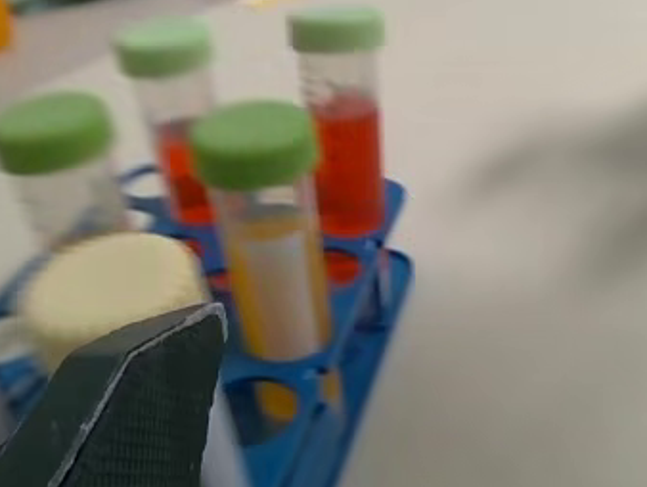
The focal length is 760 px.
**Question:** depth from camera for the green cap at <255, 144>
Tell me briefly.
**Answer:** Relative to the camera, the green cap at <255, 144> sits at a depth of 185 mm.

**Question:** Find the true width of the green cap at <255, 144>. Tell me briefly.
**Answer:** The physical width of the green cap at <255, 144> comes out to 30 mm.

